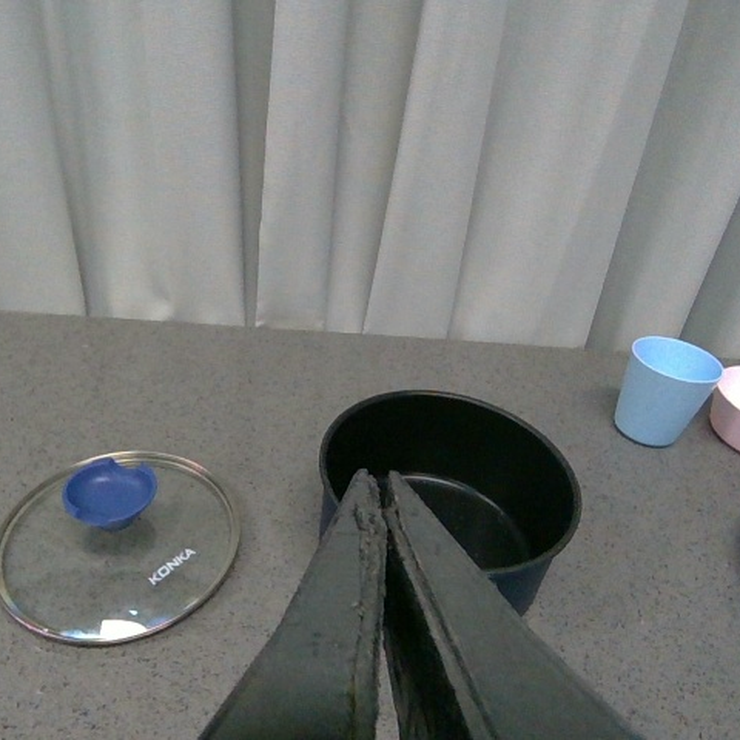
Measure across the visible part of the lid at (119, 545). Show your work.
Actual size ≈ 16.8 cm
Opposite edges: (4, 604), (224, 493)
Apparent size = sqrt((224 - 4)^2 + (604 - 493)^2) = 246 px
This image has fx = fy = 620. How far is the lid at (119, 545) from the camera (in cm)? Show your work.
Distance from the camera = focal length * actual size / apparent size = 620 * 16.8 / 246 = 42.3 cm
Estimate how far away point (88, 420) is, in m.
0.558
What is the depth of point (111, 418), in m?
0.562
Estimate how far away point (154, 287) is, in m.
0.700
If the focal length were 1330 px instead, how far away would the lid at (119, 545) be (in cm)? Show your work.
Distance from the camera = focal length * actual size / apparent size = 1330 * 16.8 / 246 = 90.8 cm
